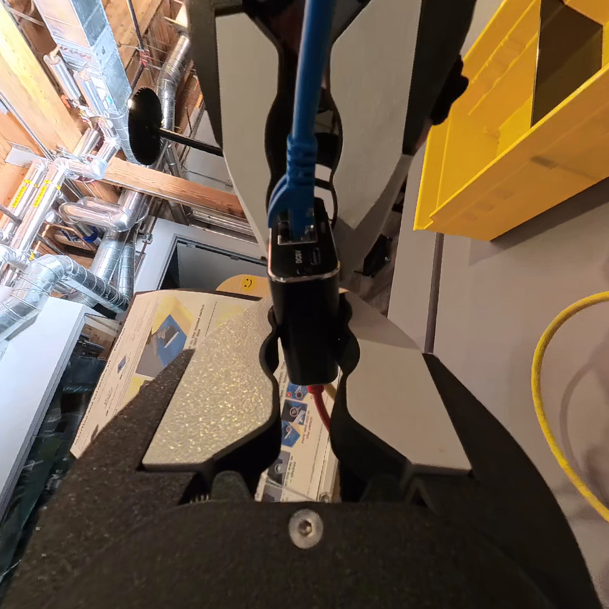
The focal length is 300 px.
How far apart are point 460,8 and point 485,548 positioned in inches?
4.94

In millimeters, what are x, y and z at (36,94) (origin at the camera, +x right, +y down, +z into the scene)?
(-1896, -1476, 2250)

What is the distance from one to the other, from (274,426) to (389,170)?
0.090 meters

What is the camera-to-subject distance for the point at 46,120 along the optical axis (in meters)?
2.392

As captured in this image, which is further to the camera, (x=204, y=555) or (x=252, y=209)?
(x=252, y=209)

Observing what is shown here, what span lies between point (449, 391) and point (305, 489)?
331mm

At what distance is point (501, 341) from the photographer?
327mm

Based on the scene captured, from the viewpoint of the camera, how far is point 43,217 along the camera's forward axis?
8.173ft

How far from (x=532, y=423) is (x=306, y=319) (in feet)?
0.940

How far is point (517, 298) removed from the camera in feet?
1.057

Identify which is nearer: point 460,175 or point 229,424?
point 229,424

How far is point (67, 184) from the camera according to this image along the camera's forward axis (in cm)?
310.6

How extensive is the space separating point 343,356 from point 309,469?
1.007ft

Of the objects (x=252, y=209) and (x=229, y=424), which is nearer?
(x=229, y=424)

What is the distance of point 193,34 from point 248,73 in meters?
0.026

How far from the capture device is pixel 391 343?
9.7 cm

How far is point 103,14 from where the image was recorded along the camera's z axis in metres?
2.314

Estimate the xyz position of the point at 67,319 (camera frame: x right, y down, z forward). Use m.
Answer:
(-1.918, 0.137, 2.480)

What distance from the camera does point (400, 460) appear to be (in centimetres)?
6.2

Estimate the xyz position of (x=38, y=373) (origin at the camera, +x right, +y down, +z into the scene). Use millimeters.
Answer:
(-2044, 543, 2334)

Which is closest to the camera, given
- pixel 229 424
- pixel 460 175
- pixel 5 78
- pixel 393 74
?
pixel 229 424

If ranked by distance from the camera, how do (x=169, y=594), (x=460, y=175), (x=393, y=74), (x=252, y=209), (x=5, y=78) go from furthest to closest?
(x=5, y=78), (x=460, y=175), (x=252, y=209), (x=393, y=74), (x=169, y=594)

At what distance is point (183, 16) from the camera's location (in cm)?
402.6
